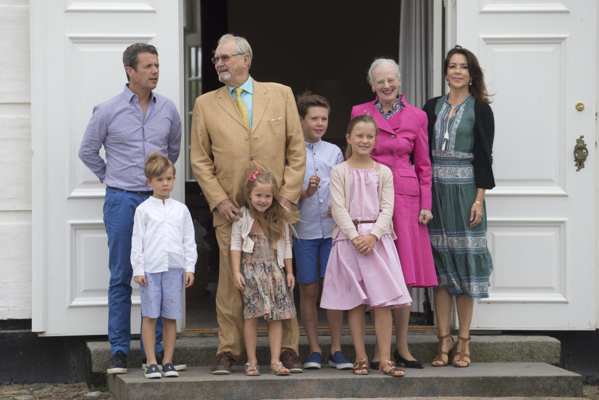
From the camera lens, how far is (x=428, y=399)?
24.6 ft

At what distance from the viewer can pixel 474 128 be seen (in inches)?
328

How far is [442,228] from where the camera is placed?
8.39 metres

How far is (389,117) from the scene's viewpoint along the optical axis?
27.0 feet

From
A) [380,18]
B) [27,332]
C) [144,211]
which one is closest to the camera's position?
[144,211]

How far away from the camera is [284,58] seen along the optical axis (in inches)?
700

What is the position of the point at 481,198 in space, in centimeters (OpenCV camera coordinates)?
(98, -1, 833)

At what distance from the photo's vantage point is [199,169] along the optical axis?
7.91 m

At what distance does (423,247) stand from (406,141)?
0.57 metres

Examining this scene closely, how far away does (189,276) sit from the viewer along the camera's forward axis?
7.49 meters

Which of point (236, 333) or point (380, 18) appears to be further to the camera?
point (380, 18)

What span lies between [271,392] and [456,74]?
2084 mm

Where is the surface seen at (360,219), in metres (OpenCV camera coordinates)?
(0.31, 0.10, 7.80)

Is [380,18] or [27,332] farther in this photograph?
[380,18]

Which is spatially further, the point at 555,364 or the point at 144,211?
the point at 555,364

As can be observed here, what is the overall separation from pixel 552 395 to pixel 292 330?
1.38m

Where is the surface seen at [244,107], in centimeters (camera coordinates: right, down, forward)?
(-29, -48, 808)

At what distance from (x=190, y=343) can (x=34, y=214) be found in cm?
114

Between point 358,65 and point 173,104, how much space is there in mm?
9475

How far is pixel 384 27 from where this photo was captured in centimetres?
1761

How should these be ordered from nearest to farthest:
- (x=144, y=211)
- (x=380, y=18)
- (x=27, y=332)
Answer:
(x=144, y=211) < (x=27, y=332) < (x=380, y=18)

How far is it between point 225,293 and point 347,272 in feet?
2.13

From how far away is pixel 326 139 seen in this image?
16016 mm
